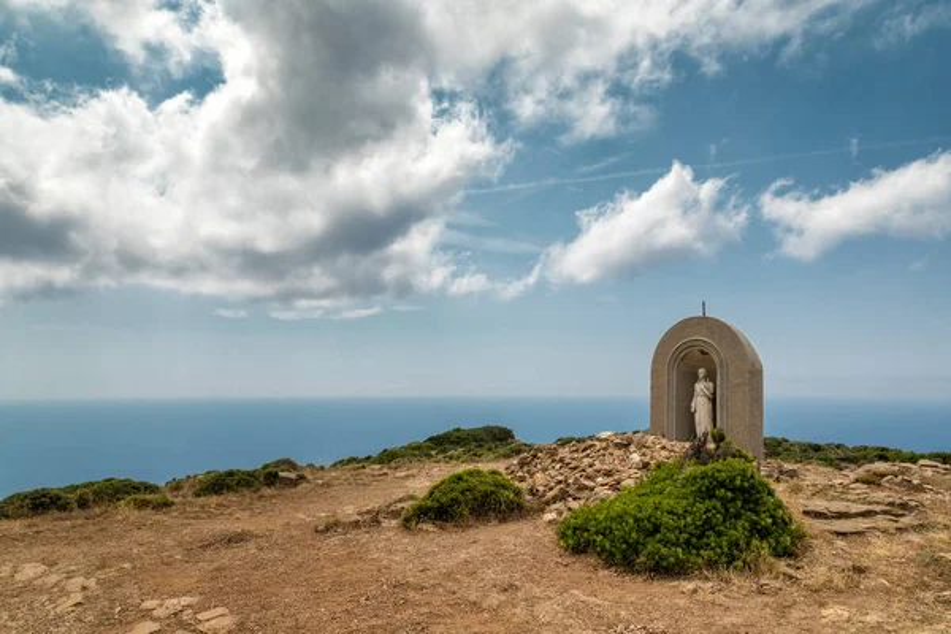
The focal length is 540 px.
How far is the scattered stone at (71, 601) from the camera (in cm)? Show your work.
Edge pixels: (55, 609), (83, 595)
Physical size ≈ 38.2 cm
Size in the image = √((83 − 55)² + (609 − 595)²) = 31 px
Distance from the camera = focal length × physical size ÷ size in the image = 540 × 38.2 ÷ 31 = 665.4 cm
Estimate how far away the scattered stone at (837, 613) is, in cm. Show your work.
Edge pixels: (820, 614), (850, 613)
Physical size ≈ 29.4 cm
Size in the image = √((850 − 820)² + (614 − 613)²) = 30 px
Distance from the camera = focal length × physical size ÷ size in the image = 540 × 29.4 ÷ 30 = 529.2 cm
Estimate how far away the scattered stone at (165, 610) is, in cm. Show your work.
Edge pixels: (154, 617), (178, 600)
Physical size ≈ 34.1 cm
Size in the image = √((178 − 154)² + (617 − 600)²) = 29 px
Distance from the camera = focal length × physical size ÷ size in the image = 540 × 34.1 ÷ 29 = 635.0 cm
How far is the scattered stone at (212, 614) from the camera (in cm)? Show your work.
Edge pixels: (196, 618), (228, 609)
Physical size ≈ 37.0 cm
Size in the image = √((228 − 196)² + (618 − 609)²) = 33 px
Distance from the camera = focal length × physical size ÷ size in the image = 540 × 37.0 ÷ 33 = 605.5 cm
